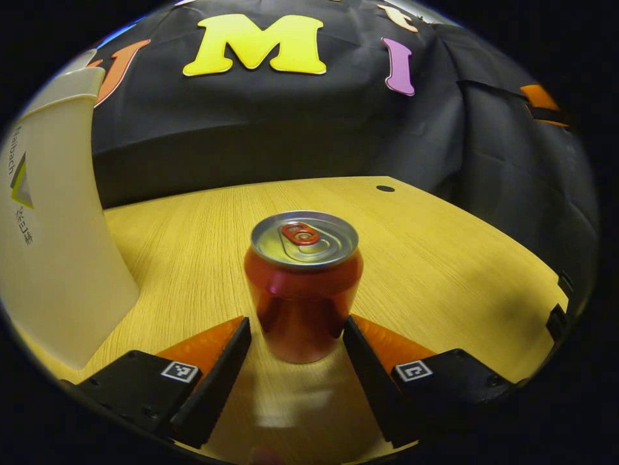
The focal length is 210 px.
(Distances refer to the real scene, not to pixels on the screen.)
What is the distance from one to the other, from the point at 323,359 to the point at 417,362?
8.8cm

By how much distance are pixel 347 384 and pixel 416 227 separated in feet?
1.008

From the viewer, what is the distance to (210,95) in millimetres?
326

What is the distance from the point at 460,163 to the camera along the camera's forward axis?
613 mm

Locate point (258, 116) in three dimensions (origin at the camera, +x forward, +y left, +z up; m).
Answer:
(0.405, 0.117, 0.311)

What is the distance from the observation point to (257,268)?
0.092 meters

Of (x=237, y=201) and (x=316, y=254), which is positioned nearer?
(x=316, y=254)

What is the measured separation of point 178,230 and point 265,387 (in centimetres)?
30.1

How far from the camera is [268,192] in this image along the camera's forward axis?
0.454m

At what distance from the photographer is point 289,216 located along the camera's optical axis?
113mm

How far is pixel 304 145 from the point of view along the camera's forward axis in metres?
0.488

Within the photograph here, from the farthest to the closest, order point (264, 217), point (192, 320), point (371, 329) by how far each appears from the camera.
point (264, 217)
point (192, 320)
point (371, 329)

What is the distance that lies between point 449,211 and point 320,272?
0.472m

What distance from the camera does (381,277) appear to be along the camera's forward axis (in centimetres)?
21.9

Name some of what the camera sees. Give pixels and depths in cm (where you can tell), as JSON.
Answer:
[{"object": "pop can", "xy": [302, 284], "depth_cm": 8.7}, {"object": "desk", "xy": [438, 258], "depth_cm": 25.3}, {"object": "garbage bin", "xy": [50, 245]}]

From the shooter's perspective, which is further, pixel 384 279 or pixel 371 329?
pixel 384 279

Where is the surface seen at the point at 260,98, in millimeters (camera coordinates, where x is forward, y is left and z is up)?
(377, 110, 356)

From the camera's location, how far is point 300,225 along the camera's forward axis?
10.7cm
